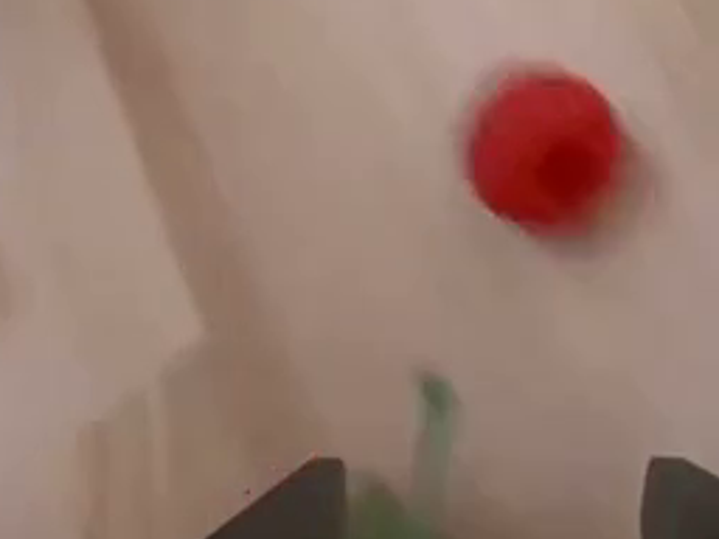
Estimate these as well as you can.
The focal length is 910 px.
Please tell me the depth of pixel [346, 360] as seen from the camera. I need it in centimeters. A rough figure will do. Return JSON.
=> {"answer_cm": 16}
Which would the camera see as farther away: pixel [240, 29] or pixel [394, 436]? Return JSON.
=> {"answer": "pixel [240, 29]"}
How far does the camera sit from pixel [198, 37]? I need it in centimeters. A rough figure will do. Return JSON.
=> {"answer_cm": 20}
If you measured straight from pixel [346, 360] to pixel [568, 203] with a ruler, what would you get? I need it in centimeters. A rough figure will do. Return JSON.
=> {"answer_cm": 5}
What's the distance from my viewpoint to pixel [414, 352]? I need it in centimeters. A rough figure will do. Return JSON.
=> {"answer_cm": 16}
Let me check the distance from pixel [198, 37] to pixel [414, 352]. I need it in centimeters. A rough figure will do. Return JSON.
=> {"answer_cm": 9}
